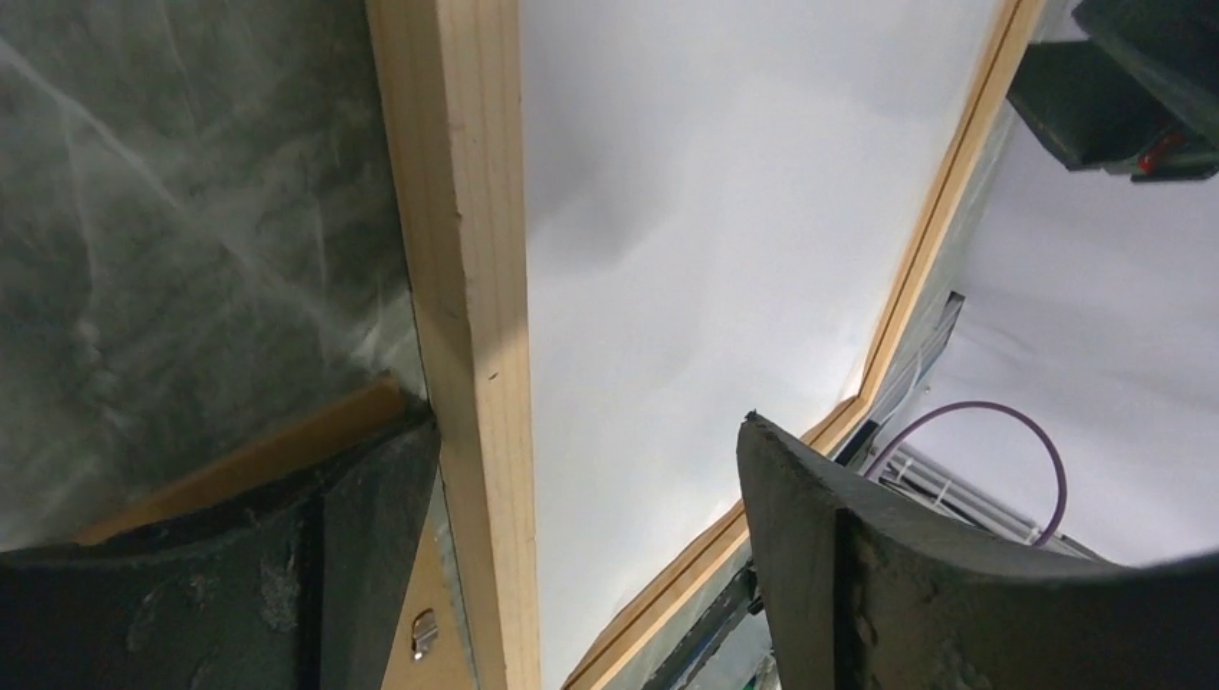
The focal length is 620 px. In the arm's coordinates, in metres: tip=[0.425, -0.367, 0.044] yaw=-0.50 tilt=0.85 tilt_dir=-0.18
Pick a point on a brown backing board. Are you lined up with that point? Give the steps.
Brown backing board: at (679, 581)
Where the gripper would land if lowered straight down: (510, 372)
Offset right in the image ≈ 0.097 m
Offset up in the image ≈ -0.208 m
Image right, in the arm's axes = (cos(yaw), sin(yaw)) = (cos(-0.50), sin(-0.50)) = (0.878, -0.479)
Image up, in the arm's axes = (-sin(yaw), cos(yaw)) = (0.479, 0.878)
Move = offset right × image right + offset up × image up = 0.097 × (0.878, -0.479) + (-0.208) × (0.479, 0.878) = (-0.014, -0.229) m
Target = tip + move = (0.425, -0.367) + (-0.014, -0.229) = (0.411, -0.596) m
Distance to move = √((-0.014)² + (-0.229)²) = 0.229 m
Lined up (within 0.02 m)? 0.229 ≥ 0.02, so no
